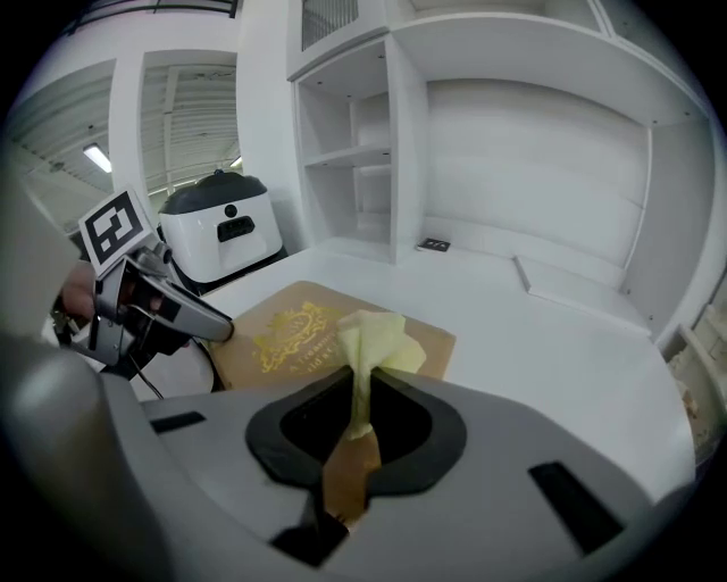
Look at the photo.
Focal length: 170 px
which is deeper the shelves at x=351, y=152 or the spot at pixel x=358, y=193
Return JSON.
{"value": "spot at pixel x=358, y=193"}
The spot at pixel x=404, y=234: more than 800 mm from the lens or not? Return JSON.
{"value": false}
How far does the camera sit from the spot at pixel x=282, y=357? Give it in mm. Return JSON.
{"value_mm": 135}
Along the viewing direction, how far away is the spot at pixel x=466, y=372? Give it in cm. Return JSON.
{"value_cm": 16.5}
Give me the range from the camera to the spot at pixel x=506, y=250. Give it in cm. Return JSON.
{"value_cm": 40.3}
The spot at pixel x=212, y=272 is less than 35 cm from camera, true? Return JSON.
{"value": false}
